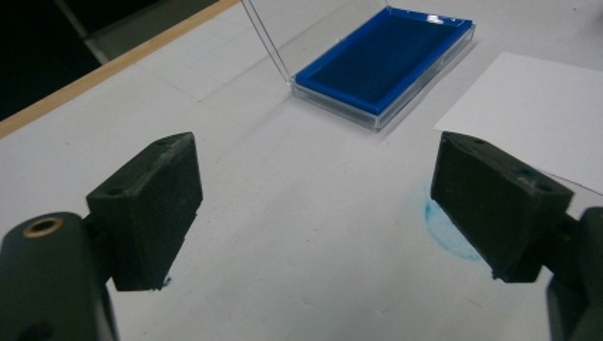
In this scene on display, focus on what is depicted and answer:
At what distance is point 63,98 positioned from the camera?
1.256 ft

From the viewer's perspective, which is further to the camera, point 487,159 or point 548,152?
point 548,152

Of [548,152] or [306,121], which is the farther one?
[306,121]

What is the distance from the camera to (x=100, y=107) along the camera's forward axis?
1.043 ft

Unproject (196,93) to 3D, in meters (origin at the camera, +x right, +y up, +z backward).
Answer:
(-0.101, 0.075, -0.298)

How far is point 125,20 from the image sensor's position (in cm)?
146.3

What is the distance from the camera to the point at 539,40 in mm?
247

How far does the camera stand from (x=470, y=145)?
0.089m

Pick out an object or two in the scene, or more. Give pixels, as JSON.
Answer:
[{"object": "blue ink ring", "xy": [444, 230]}]

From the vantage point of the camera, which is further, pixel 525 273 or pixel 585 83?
pixel 585 83

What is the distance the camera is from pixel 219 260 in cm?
17.4

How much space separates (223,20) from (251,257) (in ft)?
1.136

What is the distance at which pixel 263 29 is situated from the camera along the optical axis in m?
0.359

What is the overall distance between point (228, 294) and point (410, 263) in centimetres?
9.4

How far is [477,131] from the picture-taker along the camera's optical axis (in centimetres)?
19.9

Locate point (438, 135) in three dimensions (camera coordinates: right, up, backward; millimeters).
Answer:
(90, 23, -203)

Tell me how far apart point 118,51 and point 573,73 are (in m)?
1.742

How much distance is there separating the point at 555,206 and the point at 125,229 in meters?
0.092
